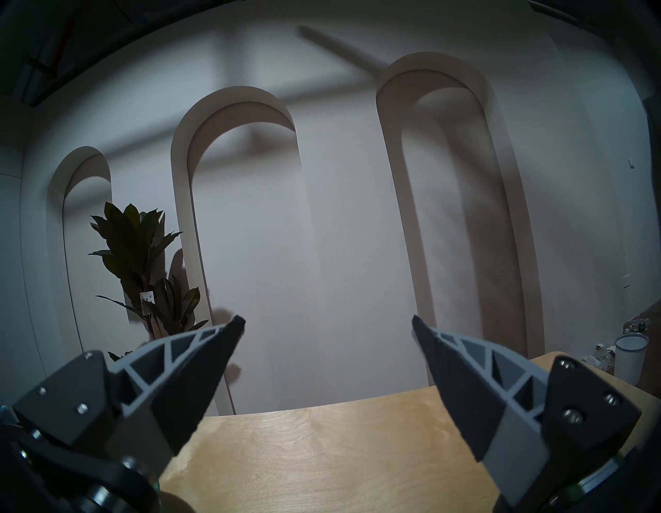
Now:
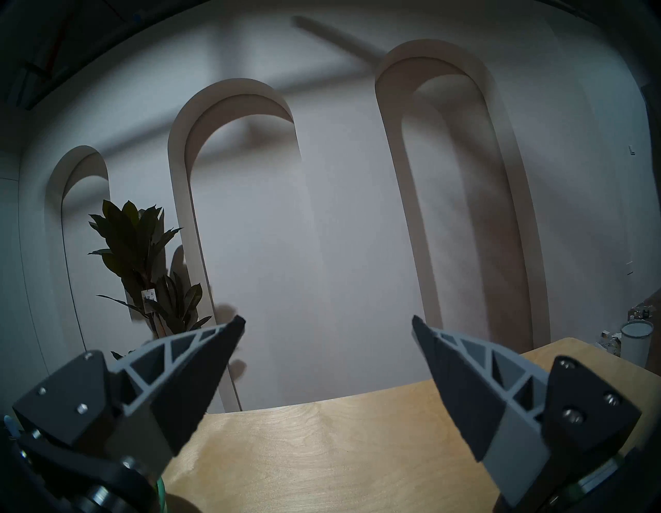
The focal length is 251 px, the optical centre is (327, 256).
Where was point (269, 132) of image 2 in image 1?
[271, 140]
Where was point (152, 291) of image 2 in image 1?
[150, 293]
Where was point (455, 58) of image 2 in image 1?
[456, 71]
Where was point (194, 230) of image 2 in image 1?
[194, 234]
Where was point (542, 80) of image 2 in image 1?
[542, 93]
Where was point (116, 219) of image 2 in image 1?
[117, 221]
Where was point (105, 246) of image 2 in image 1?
[106, 247]
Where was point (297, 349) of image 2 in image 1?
[292, 355]
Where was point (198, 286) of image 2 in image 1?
[197, 289]
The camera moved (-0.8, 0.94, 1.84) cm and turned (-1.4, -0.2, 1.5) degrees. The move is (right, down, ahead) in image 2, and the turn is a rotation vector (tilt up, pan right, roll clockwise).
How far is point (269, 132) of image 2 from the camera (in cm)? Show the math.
Same point in image 1: (271, 140)
Lens distortion: small
With the camera's turn undone = (271, 140) rotated by (1.4, 0.2, -1.5) degrees = (268, 134)
Parallax in y = 134 - 132 = 2 px, too small to triangulate
Depth by eye ≈ 159.4 cm
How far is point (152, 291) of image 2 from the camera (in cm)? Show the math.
Same point in image 1: (150, 293)
Lens distortion: too large to triangulate
Depth by eye ≈ 129.7 cm
